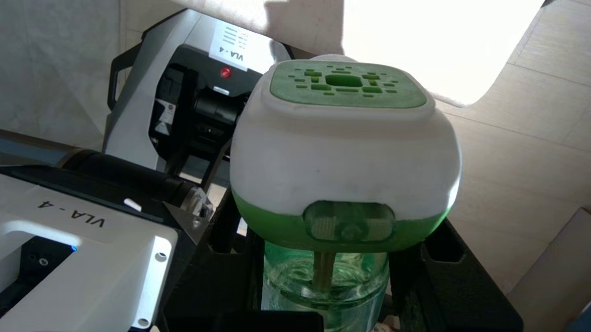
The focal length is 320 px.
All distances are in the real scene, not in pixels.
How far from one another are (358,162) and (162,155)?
1054 millimetres

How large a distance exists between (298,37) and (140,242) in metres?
0.253

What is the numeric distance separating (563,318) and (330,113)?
1.713 meters

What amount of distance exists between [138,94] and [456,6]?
86.2 cm

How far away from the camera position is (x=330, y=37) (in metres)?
0.299

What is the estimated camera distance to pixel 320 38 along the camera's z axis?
0.983ft

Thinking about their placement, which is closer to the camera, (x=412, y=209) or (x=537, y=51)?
(x=412, y=209)

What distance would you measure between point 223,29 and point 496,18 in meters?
0.698

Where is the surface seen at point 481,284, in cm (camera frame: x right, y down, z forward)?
(4.3, 2.7, 7.2)

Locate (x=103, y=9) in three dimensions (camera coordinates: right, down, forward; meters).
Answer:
(-0.619, -0.503, 1.033)

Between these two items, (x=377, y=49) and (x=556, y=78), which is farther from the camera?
(x=556, y=78)

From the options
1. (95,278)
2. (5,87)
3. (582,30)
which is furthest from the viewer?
(5,87)

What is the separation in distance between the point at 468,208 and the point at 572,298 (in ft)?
1.691

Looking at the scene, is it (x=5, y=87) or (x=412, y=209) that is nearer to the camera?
(x=412, y=209)

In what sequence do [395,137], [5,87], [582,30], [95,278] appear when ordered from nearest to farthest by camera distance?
[395,137] → [95,278] → [582,30] → [5,87]

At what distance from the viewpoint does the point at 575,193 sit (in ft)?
4.024

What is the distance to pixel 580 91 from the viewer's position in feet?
3.328

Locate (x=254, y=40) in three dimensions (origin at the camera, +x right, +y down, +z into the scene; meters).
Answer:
(-0.108, -0.332, 0.849)

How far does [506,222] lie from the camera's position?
132.7 cm

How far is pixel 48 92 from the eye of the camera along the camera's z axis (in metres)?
1.224

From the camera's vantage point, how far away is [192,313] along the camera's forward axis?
0.217 feet

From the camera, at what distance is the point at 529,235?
1.354 meters

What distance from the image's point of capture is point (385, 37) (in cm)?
29.2
